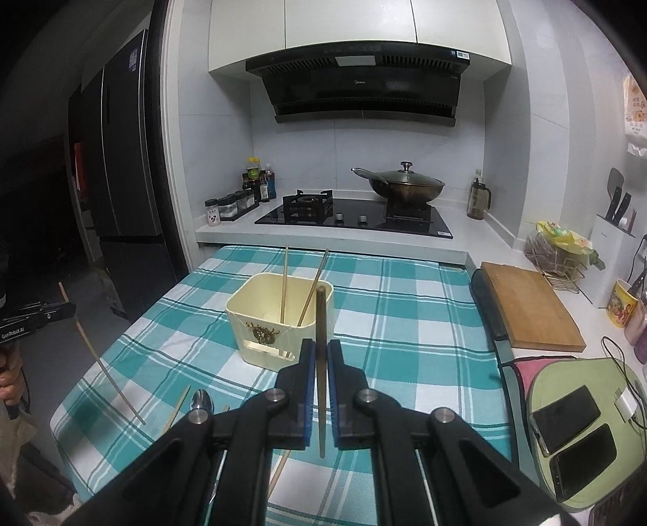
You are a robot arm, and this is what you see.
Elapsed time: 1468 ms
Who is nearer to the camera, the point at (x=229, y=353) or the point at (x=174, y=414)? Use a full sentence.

Looking at the point at (x=229, y=353) and the point at (x=174, y=414), what sits nearer the lens is the point at (x=174, y=414).

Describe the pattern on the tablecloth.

It has a checked pattern of teal and white squares.

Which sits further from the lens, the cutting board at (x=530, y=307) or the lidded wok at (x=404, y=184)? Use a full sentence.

Of the lidded wok at (x=404, y=184) and the cutting board at (x=530, y=307), the more remote from the camera is the lidded wok.

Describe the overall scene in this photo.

A dark gripper reaches over a kitchen table covered with a cloth, holding a thin wooden stick upright near a cream container with more sticks in it. Behind the table, a covered pan sits on a black stove beneath a range hood. A dark fridge stands to the left, and phones and a wooden board are on the right.

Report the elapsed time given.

1468 ms

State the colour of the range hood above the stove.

Black

